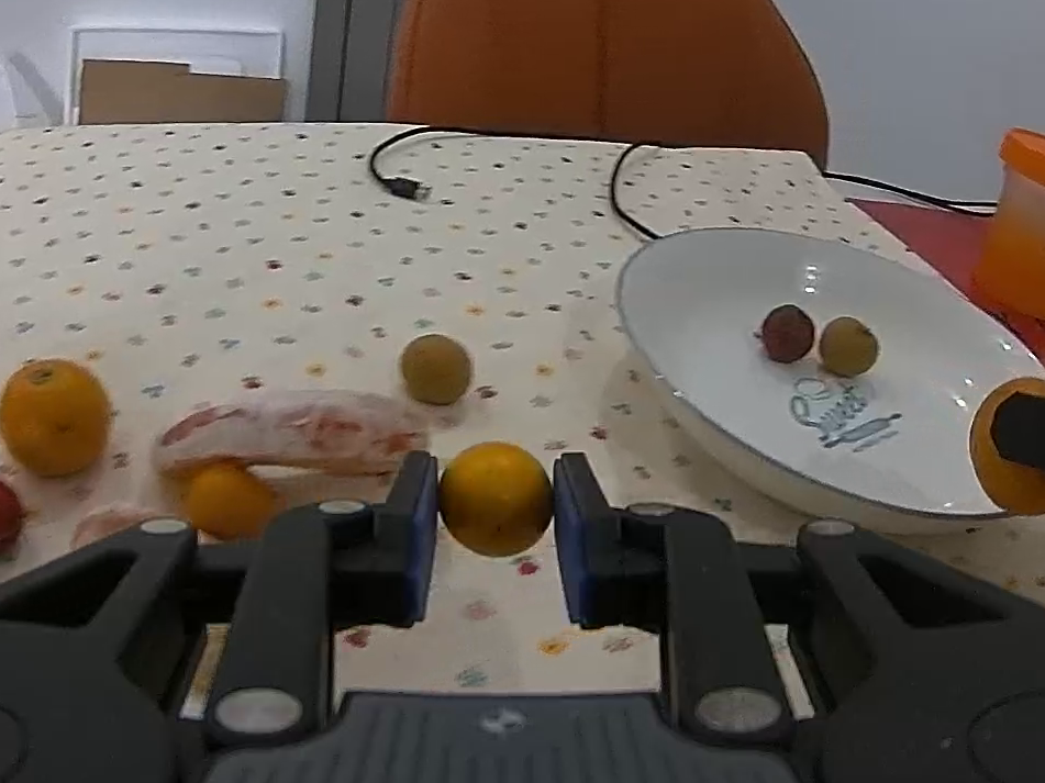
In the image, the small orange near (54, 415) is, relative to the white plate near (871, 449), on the left.
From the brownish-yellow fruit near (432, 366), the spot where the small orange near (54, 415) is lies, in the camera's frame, 0.11 metres to the left, 0.01 metres down and 0.07 metres back.
